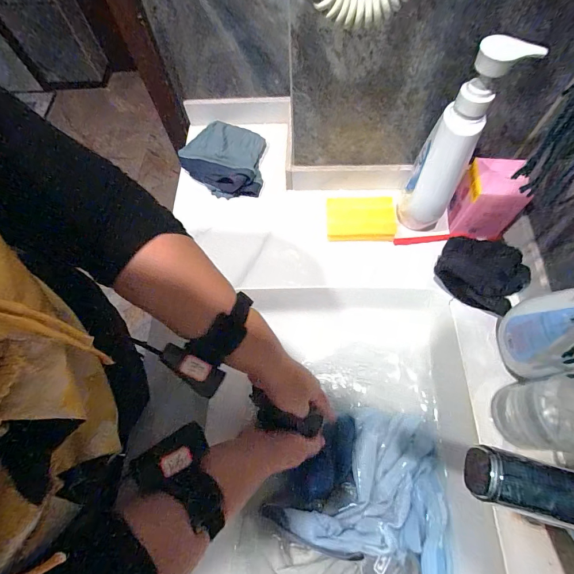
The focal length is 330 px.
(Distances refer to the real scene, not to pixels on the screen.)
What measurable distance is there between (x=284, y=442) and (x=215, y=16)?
0.605 metres

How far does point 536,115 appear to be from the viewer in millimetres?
431

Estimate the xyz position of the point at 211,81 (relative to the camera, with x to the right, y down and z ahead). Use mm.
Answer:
(-132, -357, 573)

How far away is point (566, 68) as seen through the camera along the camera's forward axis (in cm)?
37.3

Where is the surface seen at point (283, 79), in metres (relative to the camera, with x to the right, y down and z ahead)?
(-0.005, -0.353, 0.560)

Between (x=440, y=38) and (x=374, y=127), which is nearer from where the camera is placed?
(x=440, y=38)

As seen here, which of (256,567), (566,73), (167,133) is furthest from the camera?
(167,133)

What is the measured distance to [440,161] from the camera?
16.52 inches

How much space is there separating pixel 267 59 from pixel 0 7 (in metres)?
0.395

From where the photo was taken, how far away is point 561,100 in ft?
1.331

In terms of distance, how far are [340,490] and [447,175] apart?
1.469 feet

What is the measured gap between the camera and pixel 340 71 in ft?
1.297

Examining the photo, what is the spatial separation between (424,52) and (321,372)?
44.8cm

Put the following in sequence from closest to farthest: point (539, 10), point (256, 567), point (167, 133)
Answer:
point (539, 10) < point (256, 567) < point (167, 133)

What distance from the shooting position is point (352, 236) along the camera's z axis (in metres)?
0.522

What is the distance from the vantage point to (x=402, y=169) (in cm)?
52.6

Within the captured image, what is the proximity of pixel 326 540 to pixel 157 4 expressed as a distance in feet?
2.529

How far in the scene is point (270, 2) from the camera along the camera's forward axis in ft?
1.543

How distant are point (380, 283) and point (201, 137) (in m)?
0.401

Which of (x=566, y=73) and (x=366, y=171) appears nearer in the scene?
(x=566, y=73)

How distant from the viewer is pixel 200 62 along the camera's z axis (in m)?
0.543

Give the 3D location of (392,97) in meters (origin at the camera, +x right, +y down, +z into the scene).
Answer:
(0.136, -0.244, 0.423)
